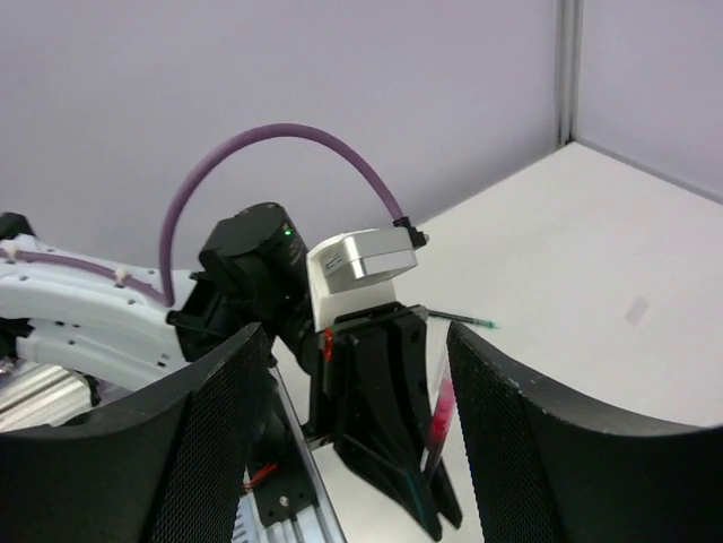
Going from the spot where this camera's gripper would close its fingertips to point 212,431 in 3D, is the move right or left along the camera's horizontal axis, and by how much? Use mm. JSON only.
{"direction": "left", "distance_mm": 31}

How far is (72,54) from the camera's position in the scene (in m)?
0.521

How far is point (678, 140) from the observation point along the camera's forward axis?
708 millimetres

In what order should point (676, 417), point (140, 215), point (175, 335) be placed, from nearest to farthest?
point (175, 335) < point (676, 417) < point (140, 215)

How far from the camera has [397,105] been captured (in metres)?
0.734

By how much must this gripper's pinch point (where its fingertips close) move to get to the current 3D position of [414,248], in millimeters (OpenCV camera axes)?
(32, -34, 100)

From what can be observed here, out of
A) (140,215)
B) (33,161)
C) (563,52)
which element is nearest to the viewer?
(33,161)

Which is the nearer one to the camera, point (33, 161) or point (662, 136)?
point (33, 161)

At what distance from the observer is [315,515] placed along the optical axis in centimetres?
50.5

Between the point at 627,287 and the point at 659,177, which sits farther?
the point at 659,177

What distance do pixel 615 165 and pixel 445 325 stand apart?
1.496 feet

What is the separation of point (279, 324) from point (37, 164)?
1.546 ft

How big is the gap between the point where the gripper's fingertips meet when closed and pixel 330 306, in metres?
0.108

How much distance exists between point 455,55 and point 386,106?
14.3cm

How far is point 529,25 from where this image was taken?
2.467 ft

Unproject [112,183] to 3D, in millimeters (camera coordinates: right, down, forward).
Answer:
(-349, -125, 619)

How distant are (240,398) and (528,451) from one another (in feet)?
0.241

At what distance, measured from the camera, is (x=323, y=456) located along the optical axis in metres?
0.554

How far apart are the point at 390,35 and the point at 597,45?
1.245 ft

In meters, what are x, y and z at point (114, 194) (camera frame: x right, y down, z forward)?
(-0.351, -0.112, 0.628)

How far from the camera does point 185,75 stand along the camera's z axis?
582mm

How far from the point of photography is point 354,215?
820mm

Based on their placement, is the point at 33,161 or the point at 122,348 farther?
the point at 33,161

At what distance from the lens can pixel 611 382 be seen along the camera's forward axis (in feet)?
1.700

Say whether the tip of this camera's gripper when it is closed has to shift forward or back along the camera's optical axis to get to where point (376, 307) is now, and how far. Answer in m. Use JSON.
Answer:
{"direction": "forward", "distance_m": 0.125}

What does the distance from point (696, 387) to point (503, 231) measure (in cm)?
35.4

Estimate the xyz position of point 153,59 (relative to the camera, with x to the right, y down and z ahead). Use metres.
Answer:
(-0.263, -0.271, 0.557)
